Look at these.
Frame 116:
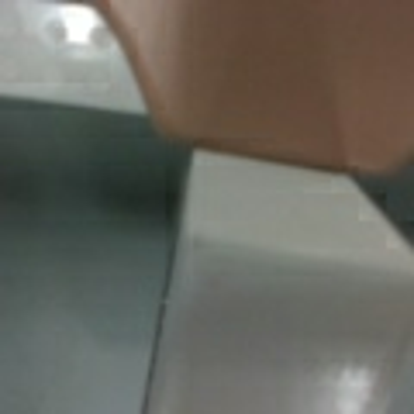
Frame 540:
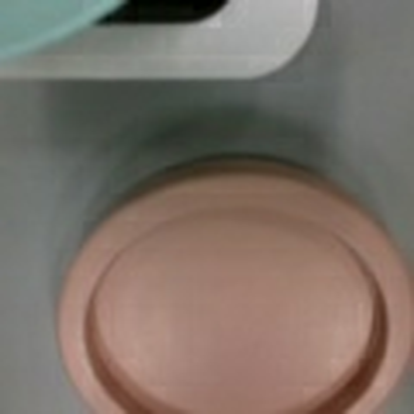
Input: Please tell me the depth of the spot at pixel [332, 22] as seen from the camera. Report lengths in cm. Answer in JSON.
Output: {"result_cm": 16.7}
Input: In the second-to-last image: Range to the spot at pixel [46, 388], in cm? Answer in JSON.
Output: {"result_cm": 13.7}
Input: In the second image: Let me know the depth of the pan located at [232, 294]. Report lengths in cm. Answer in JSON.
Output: {"result_cm": 20.4}
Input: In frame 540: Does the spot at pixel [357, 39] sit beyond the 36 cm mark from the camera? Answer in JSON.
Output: {"result": false}
